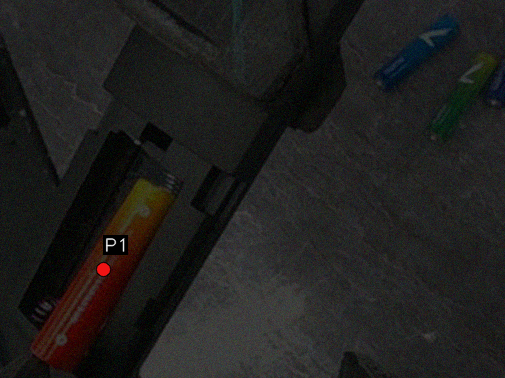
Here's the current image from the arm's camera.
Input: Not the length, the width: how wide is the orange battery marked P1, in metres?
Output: 0.010 metres
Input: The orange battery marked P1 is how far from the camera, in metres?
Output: 0.141 metres
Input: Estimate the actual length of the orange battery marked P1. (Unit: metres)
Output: 0.043 metres
